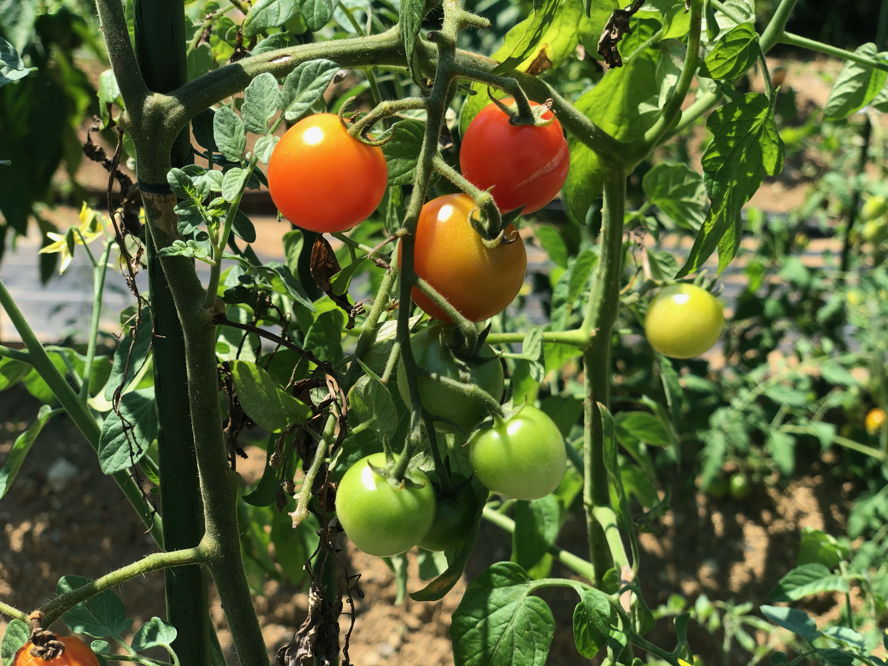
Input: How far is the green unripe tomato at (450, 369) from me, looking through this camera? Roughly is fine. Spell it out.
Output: Two hundred eighty-nine millimetres
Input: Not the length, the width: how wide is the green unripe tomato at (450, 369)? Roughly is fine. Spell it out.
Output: Thirty millimetres
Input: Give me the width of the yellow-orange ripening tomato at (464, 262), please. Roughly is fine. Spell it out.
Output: Thirty-three millimetres
